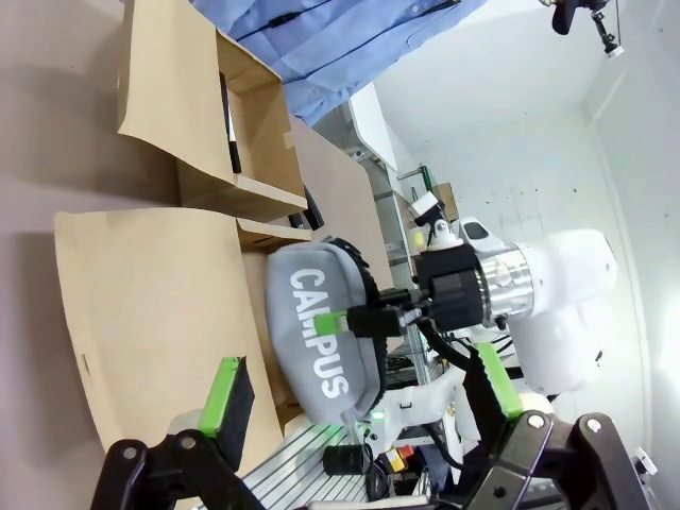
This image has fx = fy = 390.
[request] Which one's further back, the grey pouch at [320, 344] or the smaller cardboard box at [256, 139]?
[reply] The smaller cardboard box
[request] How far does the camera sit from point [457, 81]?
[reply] Approx. 2.48 meters
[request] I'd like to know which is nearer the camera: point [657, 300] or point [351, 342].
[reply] Point [351, 342]
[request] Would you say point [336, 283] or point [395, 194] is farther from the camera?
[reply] Point [395, 194]
